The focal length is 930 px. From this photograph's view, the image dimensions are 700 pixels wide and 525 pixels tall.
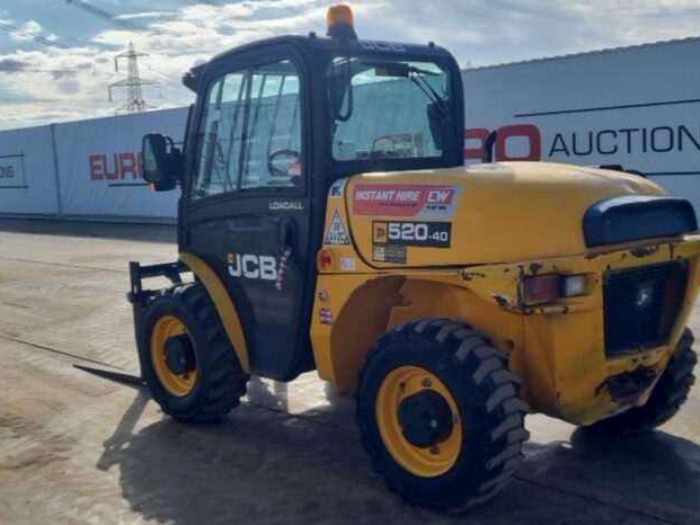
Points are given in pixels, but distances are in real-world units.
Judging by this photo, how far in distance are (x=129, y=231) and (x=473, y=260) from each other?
19.2m

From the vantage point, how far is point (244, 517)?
444 cm

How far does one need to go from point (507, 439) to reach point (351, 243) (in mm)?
1315

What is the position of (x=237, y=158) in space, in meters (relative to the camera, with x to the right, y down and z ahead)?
(-0.66, -0.61, 5.52)

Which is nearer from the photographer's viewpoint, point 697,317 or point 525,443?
point 525,443

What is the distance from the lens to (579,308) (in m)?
3.96

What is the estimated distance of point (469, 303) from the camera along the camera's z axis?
438 centimetres

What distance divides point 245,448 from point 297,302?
99 centimetres

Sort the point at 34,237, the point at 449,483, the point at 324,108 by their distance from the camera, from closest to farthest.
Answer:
the point at 449,483, the point at 324,108, the point at 34,237

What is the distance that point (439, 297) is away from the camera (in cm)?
456

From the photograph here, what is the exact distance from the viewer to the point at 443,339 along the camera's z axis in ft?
13.4

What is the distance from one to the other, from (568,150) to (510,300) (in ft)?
38.5

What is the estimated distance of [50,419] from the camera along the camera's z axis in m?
6.27

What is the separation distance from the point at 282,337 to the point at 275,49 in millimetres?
1596

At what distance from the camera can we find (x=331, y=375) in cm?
489

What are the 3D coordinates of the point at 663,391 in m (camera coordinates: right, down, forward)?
(1.70, 0.70, 5.00)

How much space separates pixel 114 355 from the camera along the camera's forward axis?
8.12 m

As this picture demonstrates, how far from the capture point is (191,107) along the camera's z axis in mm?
5896

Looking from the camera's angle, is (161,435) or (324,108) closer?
(324,108)

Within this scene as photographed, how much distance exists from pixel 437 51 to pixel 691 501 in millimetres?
2927

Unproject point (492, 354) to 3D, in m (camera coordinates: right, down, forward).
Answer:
(0.62, 0.40, 4.03)

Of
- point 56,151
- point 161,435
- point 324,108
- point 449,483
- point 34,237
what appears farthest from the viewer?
point 56,151

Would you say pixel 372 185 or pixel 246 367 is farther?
pixel 246 367
